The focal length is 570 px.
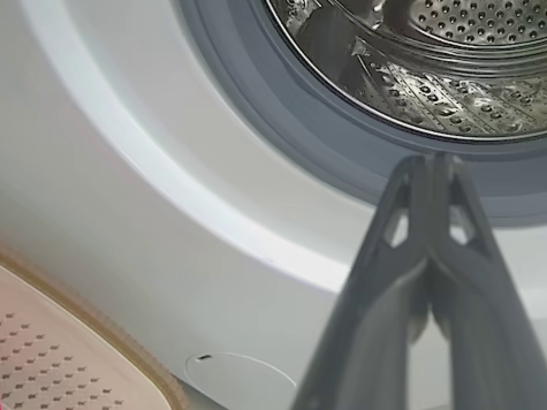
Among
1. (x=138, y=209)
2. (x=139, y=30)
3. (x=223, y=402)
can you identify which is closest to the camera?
(x=139, y=30)

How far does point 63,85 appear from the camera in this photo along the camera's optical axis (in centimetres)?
38.3

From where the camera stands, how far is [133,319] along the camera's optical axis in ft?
1.823

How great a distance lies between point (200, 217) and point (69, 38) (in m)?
0.141

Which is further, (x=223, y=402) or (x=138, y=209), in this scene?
(x=223, y=402)

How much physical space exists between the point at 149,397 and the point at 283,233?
15.4cm

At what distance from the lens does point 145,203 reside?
0.436 meters

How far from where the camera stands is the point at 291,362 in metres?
0.530

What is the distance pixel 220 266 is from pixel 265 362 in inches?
5.07

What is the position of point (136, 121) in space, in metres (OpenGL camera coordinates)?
(-0.087, 0.056, -0.409)

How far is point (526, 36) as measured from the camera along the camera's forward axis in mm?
647

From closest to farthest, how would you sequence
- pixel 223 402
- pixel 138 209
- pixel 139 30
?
pixel 139 30 → pixel 138 209 → pixel 223 402

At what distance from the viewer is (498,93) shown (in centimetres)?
65.3

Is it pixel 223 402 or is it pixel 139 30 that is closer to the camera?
pixel 139 30

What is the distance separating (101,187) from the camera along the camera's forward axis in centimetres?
43.9

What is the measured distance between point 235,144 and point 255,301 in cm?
14.1

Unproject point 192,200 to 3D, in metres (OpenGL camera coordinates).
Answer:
(-0.054, 0.004, -0.431)

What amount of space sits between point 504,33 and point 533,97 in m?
0.094

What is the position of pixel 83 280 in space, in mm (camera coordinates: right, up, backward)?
(-149, -59, -534)

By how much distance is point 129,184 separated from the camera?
0.428m

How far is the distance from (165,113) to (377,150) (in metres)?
0.141

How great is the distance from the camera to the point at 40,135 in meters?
0.421

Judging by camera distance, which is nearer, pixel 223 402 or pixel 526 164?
pixel 526 164
